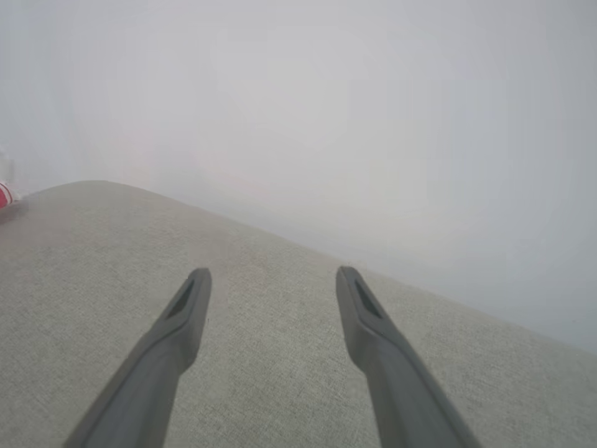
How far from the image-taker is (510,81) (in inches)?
13.38

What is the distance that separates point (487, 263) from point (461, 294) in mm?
62

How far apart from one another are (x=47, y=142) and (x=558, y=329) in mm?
1165

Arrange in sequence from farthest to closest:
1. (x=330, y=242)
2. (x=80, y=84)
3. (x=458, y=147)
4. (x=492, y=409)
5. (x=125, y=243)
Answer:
(x=80, y=84)
(x=330, y=242)
(x=458, y=147)
(x=125, y=243)
(x=492, y=409)

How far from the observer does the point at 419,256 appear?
0.469m

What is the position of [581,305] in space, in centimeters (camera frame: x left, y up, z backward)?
(-35.4, -10.2, -40.6)

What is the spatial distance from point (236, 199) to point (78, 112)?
47.0 centimetres

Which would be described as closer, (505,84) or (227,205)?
(505,84)

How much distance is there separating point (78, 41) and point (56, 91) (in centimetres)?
17.1

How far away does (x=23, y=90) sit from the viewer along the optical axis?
69.3 centimetres

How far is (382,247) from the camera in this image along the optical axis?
488 mm

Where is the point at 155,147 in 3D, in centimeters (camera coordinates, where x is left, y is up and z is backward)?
(29.7, 15.9, -60.8)

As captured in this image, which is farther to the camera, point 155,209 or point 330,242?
point 330,242

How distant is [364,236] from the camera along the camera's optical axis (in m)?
0.492

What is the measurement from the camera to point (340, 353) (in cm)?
24.3

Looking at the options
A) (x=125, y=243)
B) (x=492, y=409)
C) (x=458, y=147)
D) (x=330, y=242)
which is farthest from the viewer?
(x=330, y=242)

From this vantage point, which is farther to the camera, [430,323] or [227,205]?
[227,205]

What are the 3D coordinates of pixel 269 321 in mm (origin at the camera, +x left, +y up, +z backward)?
(25, -84, -261)

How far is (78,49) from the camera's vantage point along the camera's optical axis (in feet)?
1.916

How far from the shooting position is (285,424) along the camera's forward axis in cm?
19.2

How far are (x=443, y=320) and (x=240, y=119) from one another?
1.306 feet

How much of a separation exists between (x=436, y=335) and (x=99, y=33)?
0.735 m

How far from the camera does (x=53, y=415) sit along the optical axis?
17.9 centimetres
